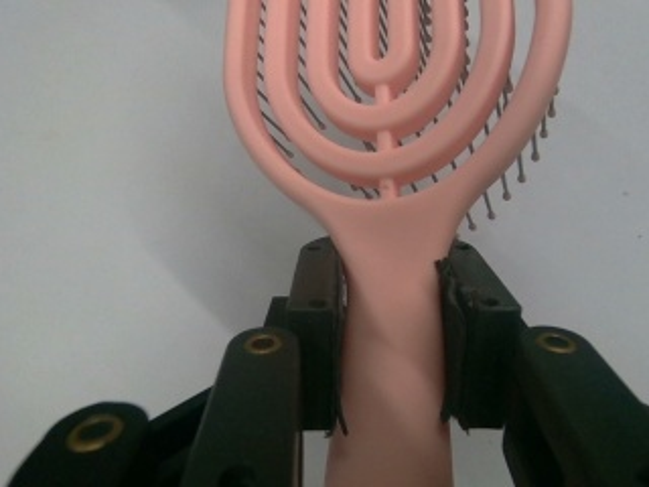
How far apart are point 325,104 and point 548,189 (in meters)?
0.11

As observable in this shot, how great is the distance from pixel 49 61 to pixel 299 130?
5.71 inches

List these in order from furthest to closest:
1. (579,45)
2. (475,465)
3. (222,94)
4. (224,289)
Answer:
1. (579,45)
2. (222,94)
3. (224,289)
4. (475,465)

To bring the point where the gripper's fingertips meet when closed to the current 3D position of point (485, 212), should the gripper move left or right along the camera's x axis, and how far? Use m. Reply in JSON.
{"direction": "right", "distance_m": 0.046}

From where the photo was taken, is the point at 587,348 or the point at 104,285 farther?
the point at 104,285

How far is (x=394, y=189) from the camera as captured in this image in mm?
92

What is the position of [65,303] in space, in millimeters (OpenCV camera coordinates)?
(-82, 19, 144)

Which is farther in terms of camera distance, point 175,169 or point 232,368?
point 175,169

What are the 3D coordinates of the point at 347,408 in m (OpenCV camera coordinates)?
(0.004, 0.031, 0.082)

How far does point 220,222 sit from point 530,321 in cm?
11.2

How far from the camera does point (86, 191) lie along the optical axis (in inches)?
6.30

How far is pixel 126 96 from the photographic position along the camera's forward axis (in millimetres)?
177

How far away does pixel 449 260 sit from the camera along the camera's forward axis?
0.09 metres

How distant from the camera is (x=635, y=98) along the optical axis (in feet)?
0.62

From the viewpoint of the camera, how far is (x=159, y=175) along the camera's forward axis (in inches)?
6.44

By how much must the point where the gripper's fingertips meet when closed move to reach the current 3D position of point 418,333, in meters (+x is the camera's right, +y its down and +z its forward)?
(0.003, 0.011, -0.029)

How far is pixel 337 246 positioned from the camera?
9.2cm

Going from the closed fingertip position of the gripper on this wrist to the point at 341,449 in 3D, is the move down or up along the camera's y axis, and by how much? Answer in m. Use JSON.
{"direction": "down", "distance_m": 0.031}

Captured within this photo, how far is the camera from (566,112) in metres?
0.18

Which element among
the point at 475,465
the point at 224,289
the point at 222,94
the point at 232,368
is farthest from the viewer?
the point at 222,94

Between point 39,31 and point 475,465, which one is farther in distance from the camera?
point 39,31

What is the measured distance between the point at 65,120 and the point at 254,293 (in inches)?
3.96

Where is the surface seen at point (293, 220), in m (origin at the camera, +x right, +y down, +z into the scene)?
(-0.011, -0.008, 0.158)

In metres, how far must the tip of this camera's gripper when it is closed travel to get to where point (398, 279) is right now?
0.03

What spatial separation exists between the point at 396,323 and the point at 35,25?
202 mm

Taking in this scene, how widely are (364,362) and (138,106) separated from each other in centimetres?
14.4

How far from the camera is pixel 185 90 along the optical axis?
0.590 feet
